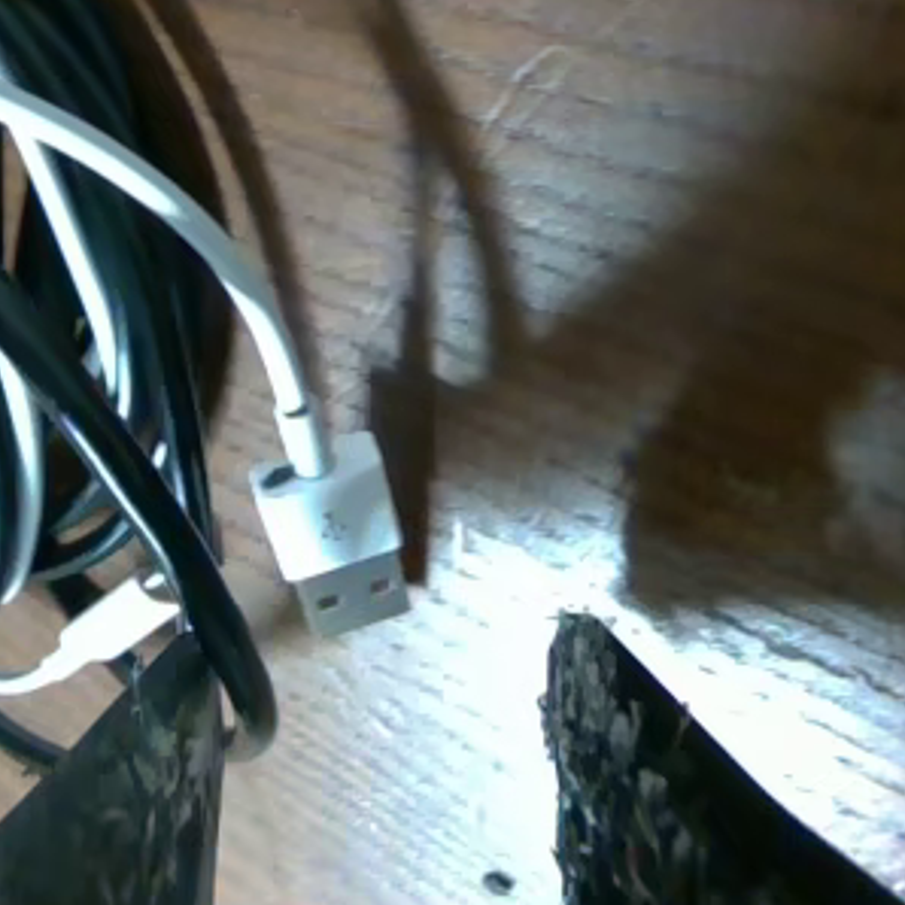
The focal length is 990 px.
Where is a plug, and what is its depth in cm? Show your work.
Pixel: (326, 511)
Edge pixels: (278, 554), (397, 517)
Size in the image = √((397 - 278)² + (554 - 517)²) = 125 px
Real size ≈ 1.4 cm
Depth = focal length · real size / size in the image = 990 · 1.4 / 125 = 11.1 cm
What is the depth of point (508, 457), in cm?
10.4
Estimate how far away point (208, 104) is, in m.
0.110
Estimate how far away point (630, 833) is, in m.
0.068
